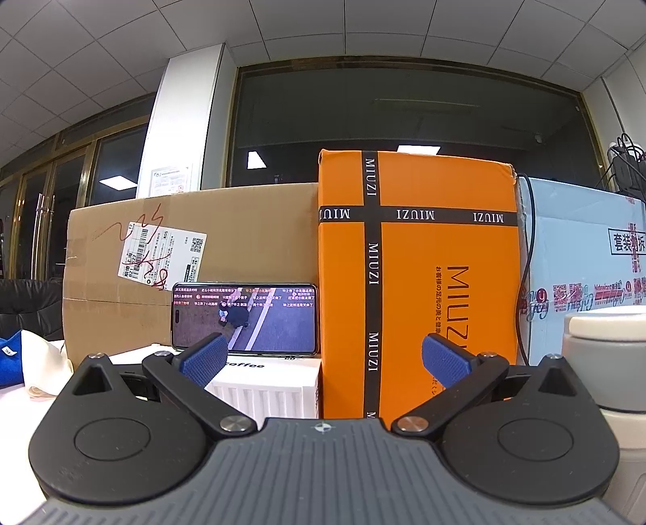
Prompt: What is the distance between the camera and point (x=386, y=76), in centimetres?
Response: About 229.1 cm.

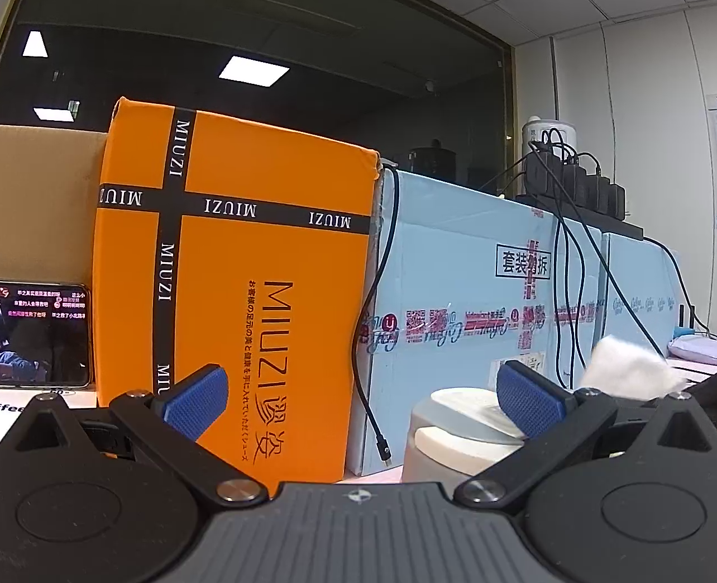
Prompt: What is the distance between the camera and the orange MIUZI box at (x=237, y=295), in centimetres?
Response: About 28.4 cm.

